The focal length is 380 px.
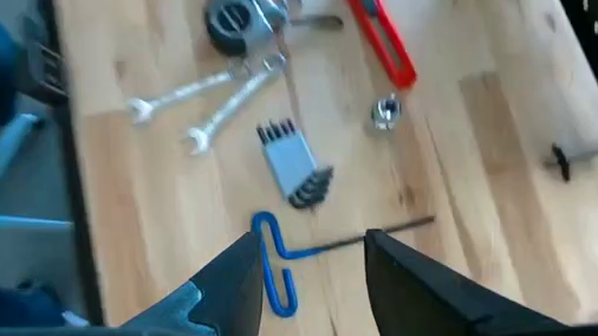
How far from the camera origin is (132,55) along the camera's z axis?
41.3 cm

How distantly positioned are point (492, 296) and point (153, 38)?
0.432m

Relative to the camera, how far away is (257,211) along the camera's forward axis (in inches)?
15.22

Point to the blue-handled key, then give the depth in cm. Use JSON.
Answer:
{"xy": [279, 257], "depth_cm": 37.9}

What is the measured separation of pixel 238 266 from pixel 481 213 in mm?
367

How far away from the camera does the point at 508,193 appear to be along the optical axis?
0.393 meters

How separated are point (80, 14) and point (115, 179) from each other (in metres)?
0.193

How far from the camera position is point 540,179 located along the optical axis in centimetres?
39.6

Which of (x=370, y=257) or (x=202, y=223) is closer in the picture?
(x=370, y=257)

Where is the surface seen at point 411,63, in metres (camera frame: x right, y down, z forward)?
(0.119, -0.110, 0.414)

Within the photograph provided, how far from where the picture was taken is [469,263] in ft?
1.250

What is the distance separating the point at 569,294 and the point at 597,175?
0.401 ft

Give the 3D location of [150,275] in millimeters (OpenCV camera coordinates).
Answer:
(-150, 108, 375)

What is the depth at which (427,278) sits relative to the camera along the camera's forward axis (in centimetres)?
7.4

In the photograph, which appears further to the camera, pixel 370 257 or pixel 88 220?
pixel 88 220

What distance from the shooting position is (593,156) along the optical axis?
40.0 cm

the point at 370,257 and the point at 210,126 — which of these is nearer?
the point at 370,257

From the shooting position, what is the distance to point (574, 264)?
1.253 ft
